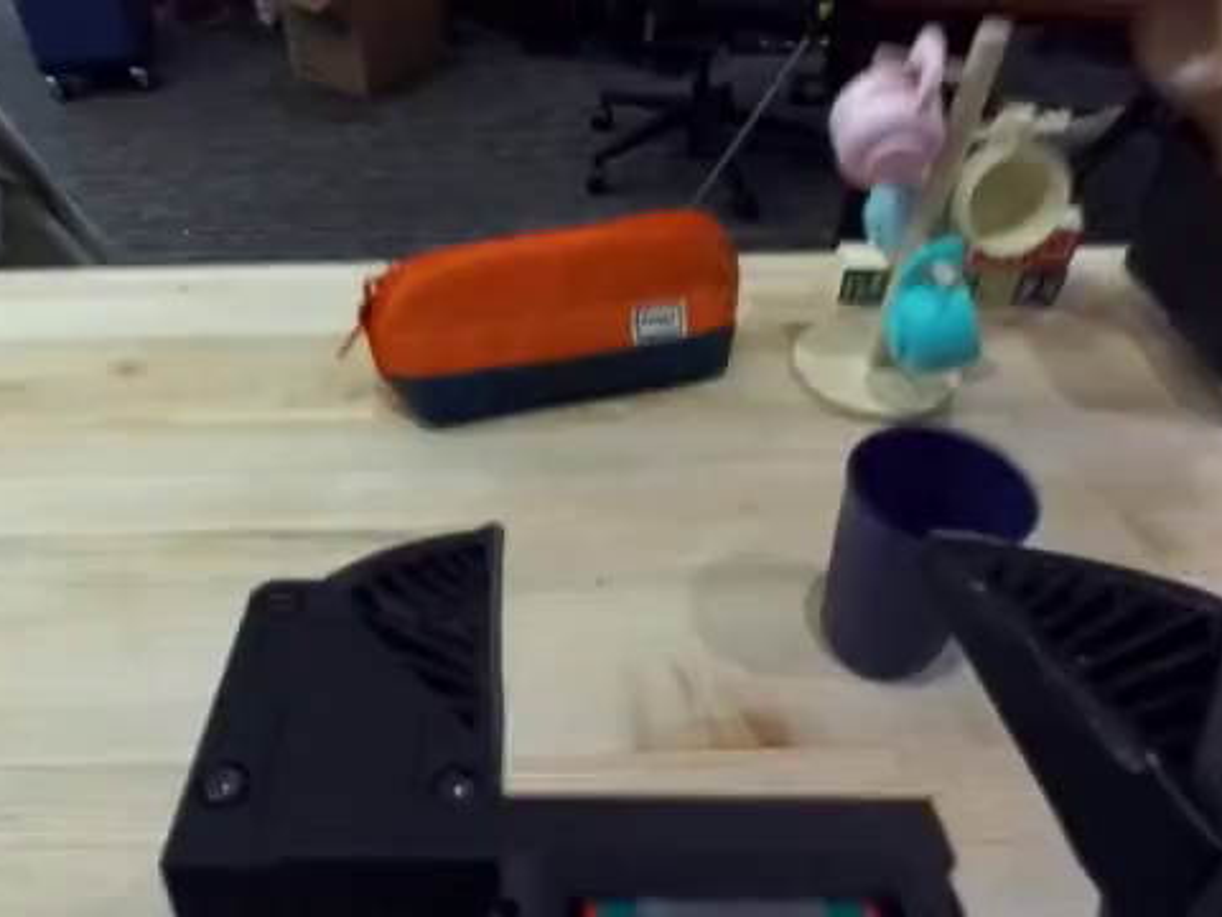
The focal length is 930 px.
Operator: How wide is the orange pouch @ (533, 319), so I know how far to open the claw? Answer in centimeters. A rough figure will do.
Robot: 10 centimeters
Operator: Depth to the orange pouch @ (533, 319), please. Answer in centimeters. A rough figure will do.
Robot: 55 centimeters
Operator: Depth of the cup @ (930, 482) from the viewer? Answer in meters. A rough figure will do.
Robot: 0.42 meters
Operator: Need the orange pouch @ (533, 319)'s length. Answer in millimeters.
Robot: 231 millimeters
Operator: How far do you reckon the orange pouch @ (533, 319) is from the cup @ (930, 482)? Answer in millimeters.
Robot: 237 millimeters
